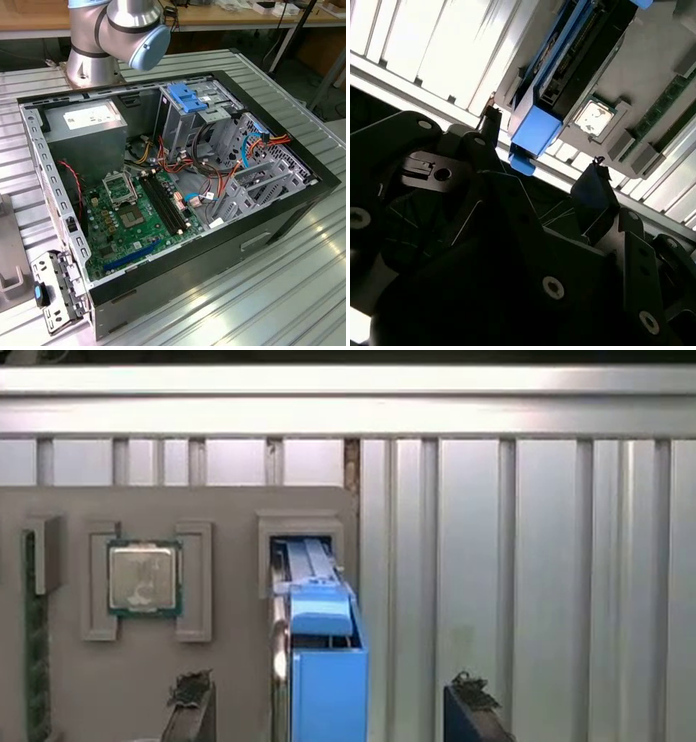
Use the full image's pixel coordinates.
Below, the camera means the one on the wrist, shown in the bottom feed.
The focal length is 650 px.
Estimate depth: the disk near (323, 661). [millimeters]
175 mm or so.
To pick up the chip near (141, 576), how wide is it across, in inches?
Roughly 1.4 in.
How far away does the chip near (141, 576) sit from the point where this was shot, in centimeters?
Looks like 31.6 cm.
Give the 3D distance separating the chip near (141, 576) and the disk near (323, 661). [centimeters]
roughly 16.0 cm
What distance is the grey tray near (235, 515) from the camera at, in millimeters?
Approximately 326 mm.
